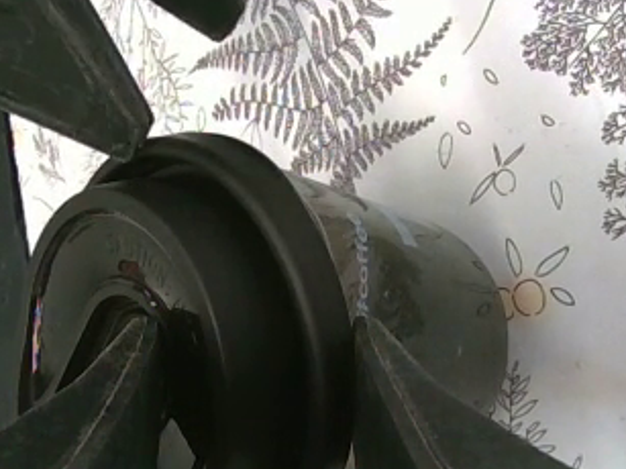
(1) Which is the more faraway one, point [158, 272] or point [472, 376]?
Solution: point [472, 376]
(2) Depth comparison between point [486, 60] and point [147, 80]: which is farther?
Solution: point [147, 80]
(3) Which is farther out, point [580, 111] or point [64, 15]?
Solution: point [580, 111]
(4) Point [484, 107] is how far from the camera?
Solution: 8.8in
(5) Taking depth into account, what's the distance between point [484, 107] and point [147, 80]?
Solution: 6.0in
